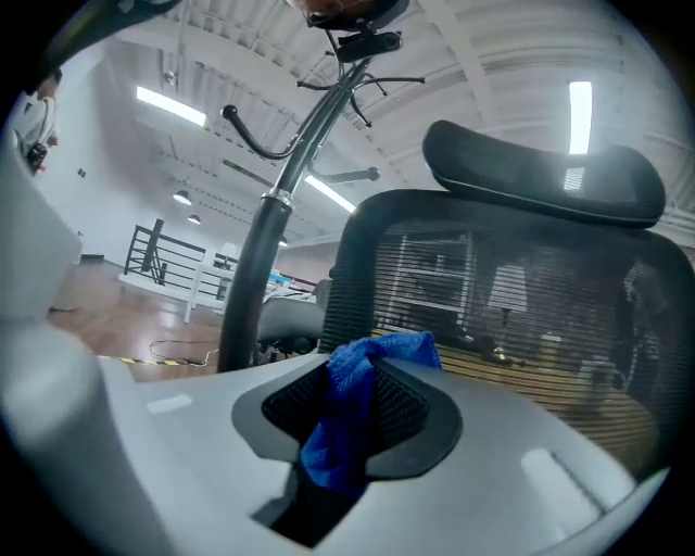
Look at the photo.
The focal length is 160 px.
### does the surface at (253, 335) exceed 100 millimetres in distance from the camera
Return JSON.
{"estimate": true}

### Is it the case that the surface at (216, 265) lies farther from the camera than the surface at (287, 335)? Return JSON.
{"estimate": true}

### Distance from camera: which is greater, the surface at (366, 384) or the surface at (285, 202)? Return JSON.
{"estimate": "surface at (285, 202)"}

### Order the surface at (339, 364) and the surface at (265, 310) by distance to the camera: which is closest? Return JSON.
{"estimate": "surface at (339, 364)"}

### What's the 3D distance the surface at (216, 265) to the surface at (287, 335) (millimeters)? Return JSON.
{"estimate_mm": 1928}

